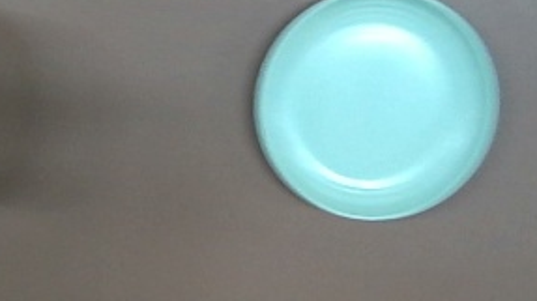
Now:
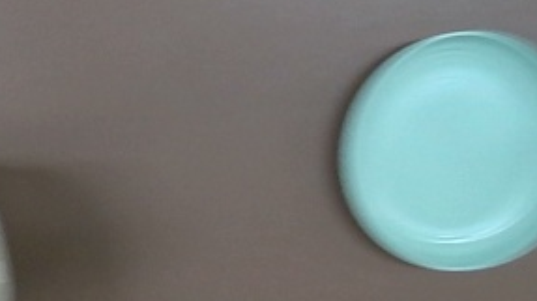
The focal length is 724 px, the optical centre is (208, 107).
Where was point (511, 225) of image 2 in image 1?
[404, 188]
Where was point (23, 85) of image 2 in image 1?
out of view
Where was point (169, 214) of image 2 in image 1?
[92, 85]
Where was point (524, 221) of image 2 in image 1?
[418, 188]
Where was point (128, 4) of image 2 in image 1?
out of view
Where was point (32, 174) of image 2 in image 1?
out of view
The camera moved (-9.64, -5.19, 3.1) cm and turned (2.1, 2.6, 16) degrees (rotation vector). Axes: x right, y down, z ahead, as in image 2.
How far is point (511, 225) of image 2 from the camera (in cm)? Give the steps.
In image 1: (404, 188)
Lens distortion: small
Corrected for the turn = (404, 188) rotated by (-2.1, -2.6, -16) degrees = (388, 161)
Parallax in x = 388 - 511 = -123 px
Pixels from centre = 388 - 208 = 180 px
Depth = (focal length * move right - pixels from centre * move ahead) / parallax = (724 * (-9.64) - 180 * 3.1) / (-123) = (-6979.36 - 558) / (-123) = -7537.36 / (-123) = 61.3 cm
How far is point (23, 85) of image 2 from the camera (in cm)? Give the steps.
In image 1: out of view, so can't triangulate
Depth by eye ≈ 57.9 cm
